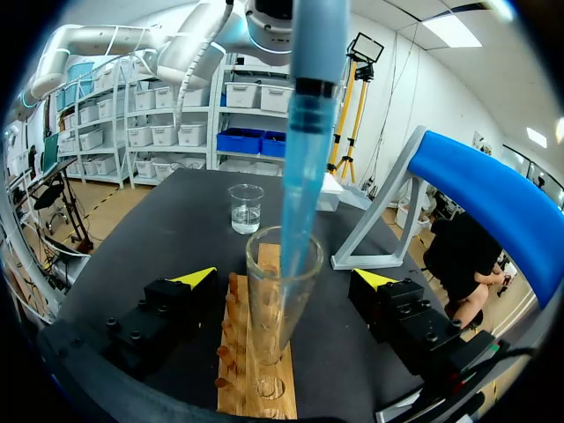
* **more distant of the spot at 418,147 / the spot at 438,190:** the spot at 438,190
* **distance from the spot at 272,173 to the spot at 394,134:** 1.79 meters
* **viewer distance to the spot at 383,103:** 1.92 meters
* **closer to viewer the spot at 394,134 vs the spot at 270,75:** the spot at 270,75
* **depth reading for the spot at 367,181:** 2.46 meters
* **lens-to-spot at 272,173 distance:** 2.02 meters
